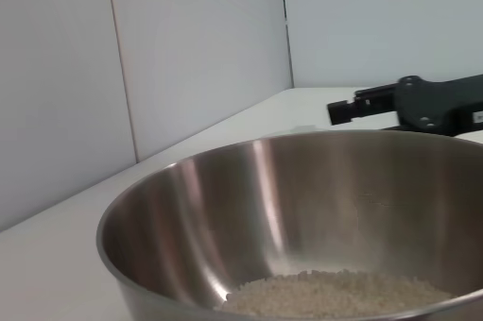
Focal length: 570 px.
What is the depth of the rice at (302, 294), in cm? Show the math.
Actual size ~ 12.6 cm
Endpoints: (226, 297), (440, 291)
Size in pixels = sqrt((440 - 226)**2 + (297 - 291)**2) = 214 px
Depth = focal length * actual size / size in pixels = 570 * 12.6 / 214 = 33.6 cm
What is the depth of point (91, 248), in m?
0.47
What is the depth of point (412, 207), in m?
0.35
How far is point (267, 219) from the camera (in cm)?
38.5
